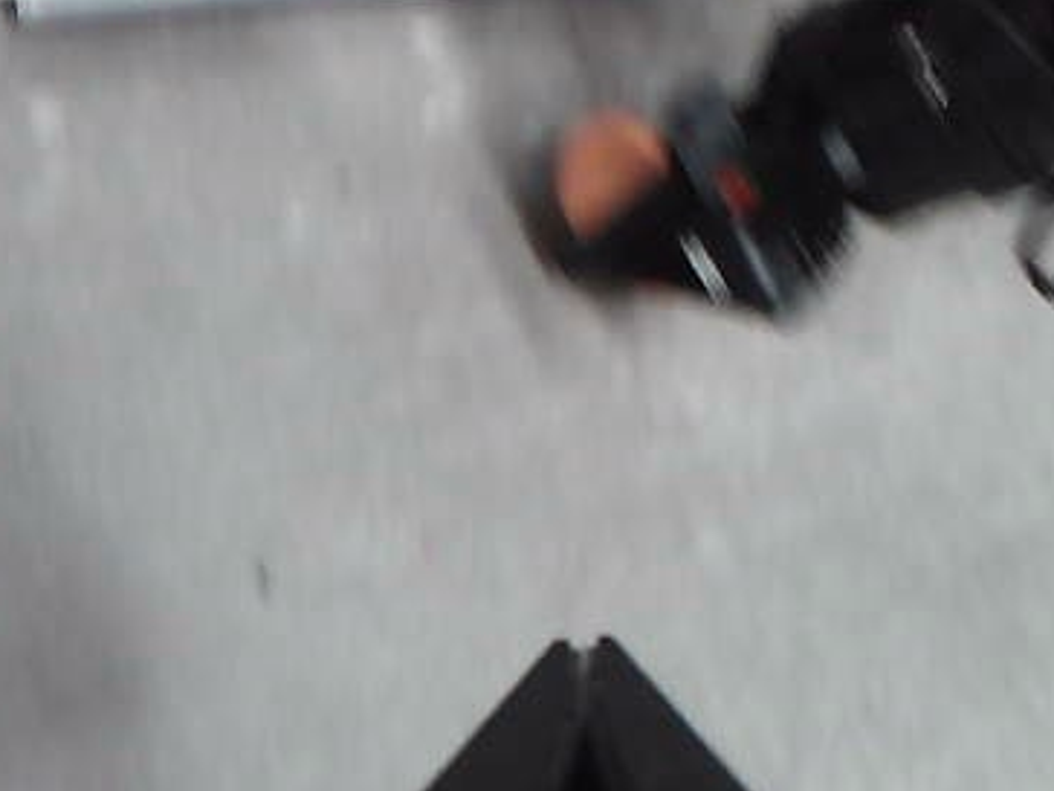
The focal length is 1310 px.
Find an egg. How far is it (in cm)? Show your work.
Pixel: (615, 175)
Edge pixels: (556, 207), (651, 122)
Apparent span = sqrt((651 - 556)^2 + (207 - 122)^2) = 127 px
Actual span ≈ 3.9 cm
Distance from the camera = focal length * actual span / apparent span = 1310 * 3.9 / 127 = 40.2 cm
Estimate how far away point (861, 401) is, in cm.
43.6
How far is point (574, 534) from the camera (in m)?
0.363
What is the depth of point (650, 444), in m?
0.389
